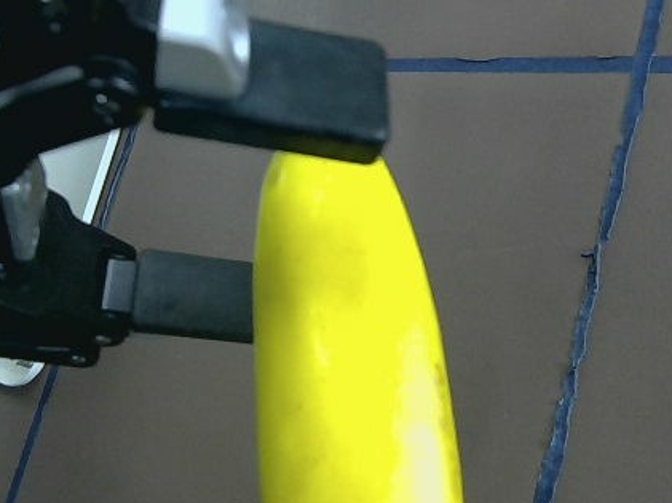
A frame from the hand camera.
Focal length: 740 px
Operator: The point at (288, 259): less than 6.2 cm from camera? Return a boolean.
Robot: False
Operator: Estimate the distance from the camera to the point at (193, 262). Answer in centimeters. Leave out the unit.
Robot: 21.8
Operator: Between the point at (479, 420) and the point at (112, 400), how much farther out is the latter? Answer in centimeters. Leave out the unit.
Robot: 14.5
Operator: I'm trying to tell which is farther from the camera, the point at (449, 29) or the point at (169, 201).
Robot: point at (169, 201)
Operator: Between the point at (112, 400) and the point at (184, 243), what's the distance? Answer in centimeters. Leave out the unit.
Robot: 13.0
Operator: i need the depth for the point at (184, 243)
Answer in centimeters. Leave out the unit.
Robot: 56.0
Operator: how far apart the point at (449, 29) and the point at (479, 420)
Answer in centimeters. Leave out the unit.
Robot: 25.1
